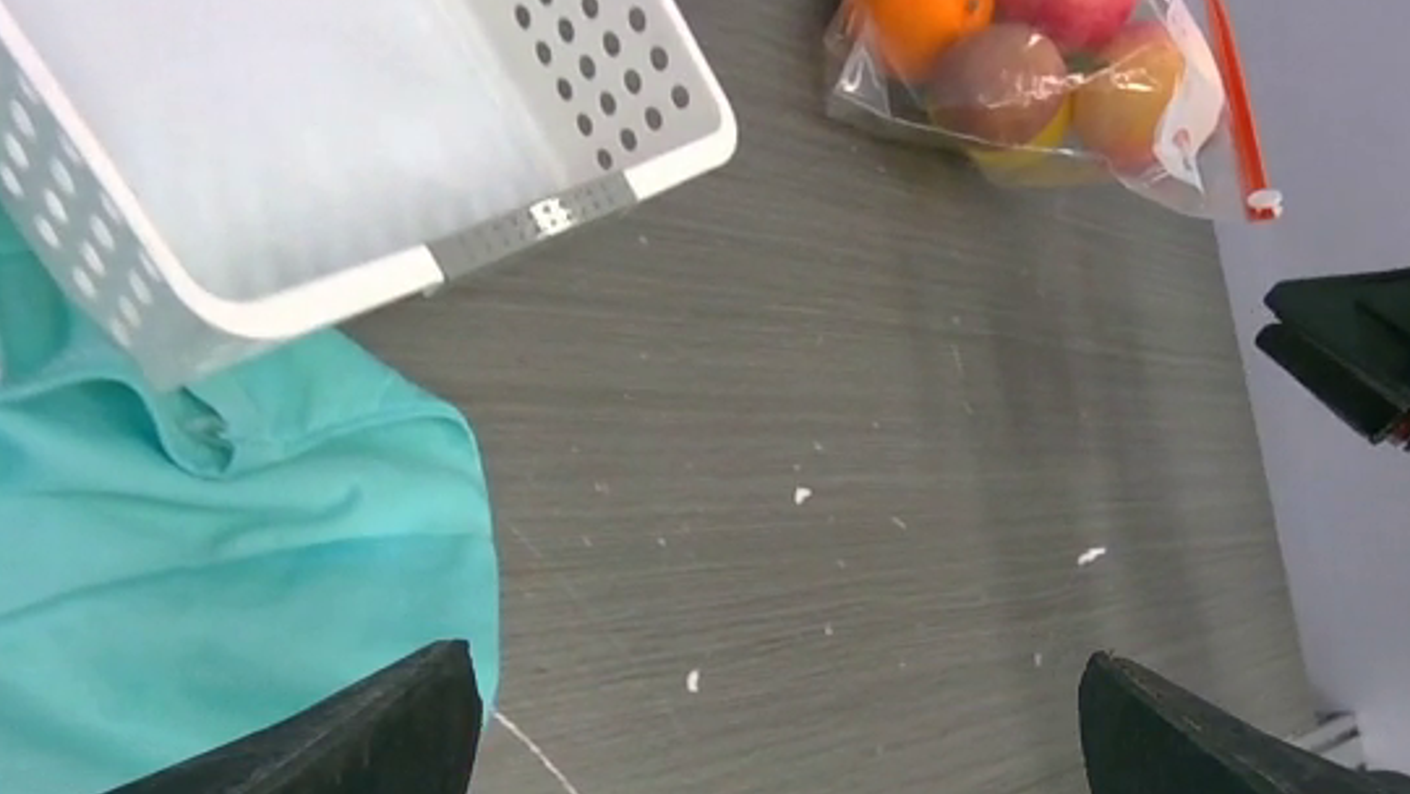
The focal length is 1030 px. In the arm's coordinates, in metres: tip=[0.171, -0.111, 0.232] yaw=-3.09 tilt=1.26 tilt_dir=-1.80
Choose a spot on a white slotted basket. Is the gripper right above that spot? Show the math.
White slotted basket: at (567, 9)
Where the gripper would land: (303, 750)
Error right in the image ≈ 0.043 m
Error up in the image ≈ 0.268 m
Image right, in the arm's axes = (cos(yaw), sin(yaw)) = (cos(-3.09), sin(-3.09)) = (-0.999, -0.052)
Image up, in the arm's axes = (-sin(yaw), cos(yaw)) = (0.052, -0.999)
Move = error right * image right + error up * image up = 0.043 * (-0.999, -0.052) + 0.268 * (0.052, -0.999) = (-0.029, -0.270) m
Goal = tip + move = (0.171, -0.111) + (-0.029, -0.270) = (0.142, -0.381) m
Length of the move = sqrt((-0.029)^2 + (-0.270)^2) = 0.272 m
Lined up (within 0.02 m)? 0.272 >= 0.02, so no
